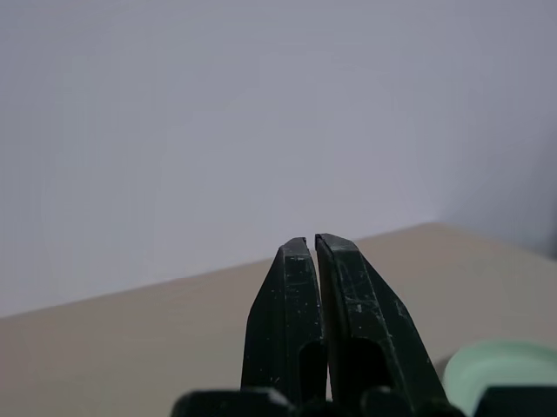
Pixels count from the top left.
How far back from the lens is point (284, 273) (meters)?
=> That's 0.074 m.
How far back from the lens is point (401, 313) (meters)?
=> That's 0.067 m.
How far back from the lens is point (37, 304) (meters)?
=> That's 0.559 m.
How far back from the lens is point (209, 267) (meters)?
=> That's 0.667 m.
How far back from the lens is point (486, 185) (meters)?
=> That's 0.921 m.
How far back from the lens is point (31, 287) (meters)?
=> That's 0.549 m.
